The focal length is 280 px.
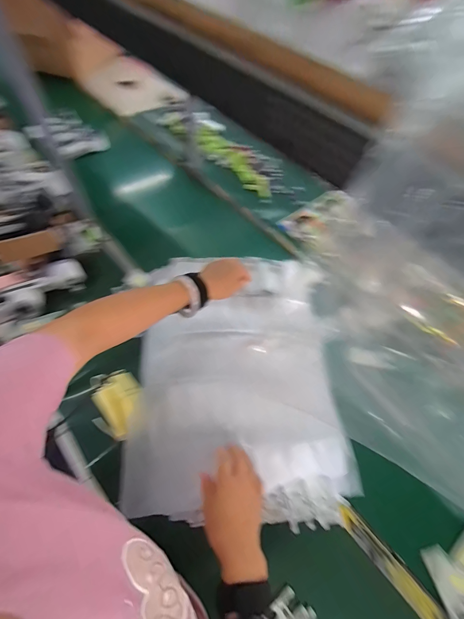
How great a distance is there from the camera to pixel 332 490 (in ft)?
1.633

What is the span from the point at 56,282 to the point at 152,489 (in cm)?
54.3

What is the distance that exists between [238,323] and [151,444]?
0.918 ft

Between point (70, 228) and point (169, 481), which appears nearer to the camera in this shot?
point (169, 481)

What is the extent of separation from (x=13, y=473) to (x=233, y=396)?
0.358 meters

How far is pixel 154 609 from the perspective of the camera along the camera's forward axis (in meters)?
0.228

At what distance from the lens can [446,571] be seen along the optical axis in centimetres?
50.1

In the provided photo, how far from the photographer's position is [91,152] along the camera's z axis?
1148mm

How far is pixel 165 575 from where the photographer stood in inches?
10.10

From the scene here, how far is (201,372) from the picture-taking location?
21.48 inches

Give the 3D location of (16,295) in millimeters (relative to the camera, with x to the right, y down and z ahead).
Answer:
(-528, -35, 691)

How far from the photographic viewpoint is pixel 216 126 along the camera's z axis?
3.970ft

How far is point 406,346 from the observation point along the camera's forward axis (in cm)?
72.1

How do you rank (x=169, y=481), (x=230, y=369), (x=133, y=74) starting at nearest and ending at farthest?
(x=169, y=481) < (x=230, y=369) < (x=133, y=74)

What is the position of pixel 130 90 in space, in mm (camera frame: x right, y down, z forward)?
(-527, -1144, 1470)

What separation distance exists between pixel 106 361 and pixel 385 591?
28.49 inches

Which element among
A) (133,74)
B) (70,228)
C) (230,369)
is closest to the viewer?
(230,369)

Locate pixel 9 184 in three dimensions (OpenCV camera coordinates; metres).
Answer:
(-0.674, -0.378, 0.854)

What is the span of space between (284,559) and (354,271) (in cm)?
71.1

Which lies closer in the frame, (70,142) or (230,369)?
(230,369)

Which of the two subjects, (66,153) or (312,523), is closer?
(312,523)

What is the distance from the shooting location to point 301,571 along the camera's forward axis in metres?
0.557

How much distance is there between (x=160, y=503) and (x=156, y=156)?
1649 millimetres
